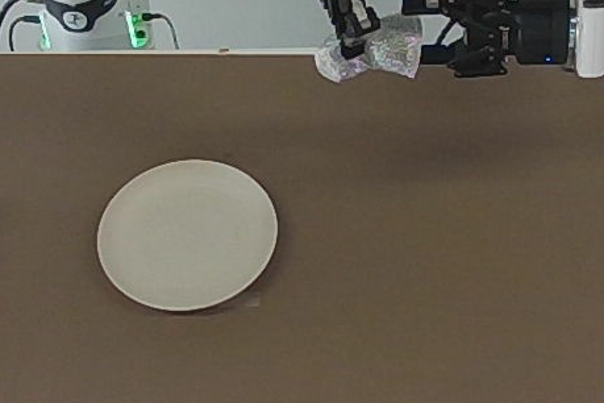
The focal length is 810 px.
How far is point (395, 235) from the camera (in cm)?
105.9
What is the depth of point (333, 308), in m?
0.992
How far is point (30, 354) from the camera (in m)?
0.947
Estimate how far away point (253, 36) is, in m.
2.040
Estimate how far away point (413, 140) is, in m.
1.153
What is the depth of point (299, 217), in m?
1.070
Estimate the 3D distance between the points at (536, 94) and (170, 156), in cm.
54.6
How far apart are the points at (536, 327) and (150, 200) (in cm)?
52.0
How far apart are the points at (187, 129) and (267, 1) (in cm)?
87.9
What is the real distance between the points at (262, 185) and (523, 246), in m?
0.354
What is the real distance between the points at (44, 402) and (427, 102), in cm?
66.3
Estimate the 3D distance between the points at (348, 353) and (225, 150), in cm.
35.1
